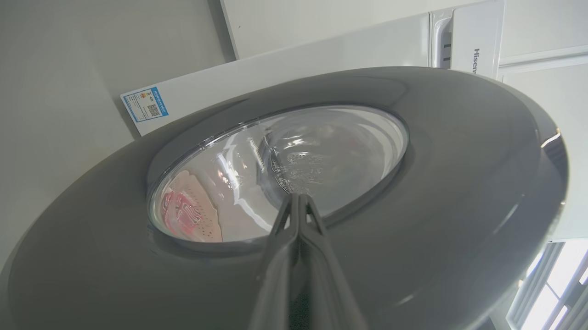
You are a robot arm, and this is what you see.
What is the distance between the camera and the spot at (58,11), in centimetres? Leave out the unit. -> 38.1
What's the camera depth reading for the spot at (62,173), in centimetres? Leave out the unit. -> 39.6
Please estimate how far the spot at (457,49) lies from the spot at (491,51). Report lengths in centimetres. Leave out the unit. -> 5.8
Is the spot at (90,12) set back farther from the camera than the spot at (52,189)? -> Yes
